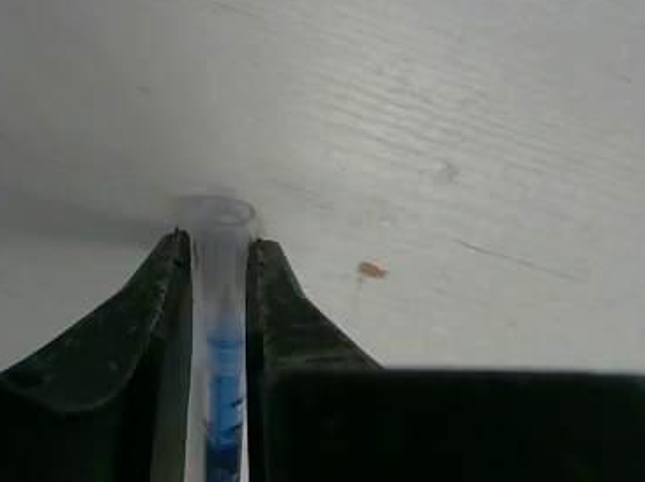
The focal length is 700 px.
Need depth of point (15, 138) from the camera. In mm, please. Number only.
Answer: 134
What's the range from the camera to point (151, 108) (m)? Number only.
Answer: 0.135
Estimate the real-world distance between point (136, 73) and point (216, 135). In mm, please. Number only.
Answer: 21
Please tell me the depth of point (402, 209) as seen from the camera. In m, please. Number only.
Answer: 0.157
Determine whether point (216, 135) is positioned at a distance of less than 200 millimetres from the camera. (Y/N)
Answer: Y
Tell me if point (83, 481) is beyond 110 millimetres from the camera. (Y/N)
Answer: N
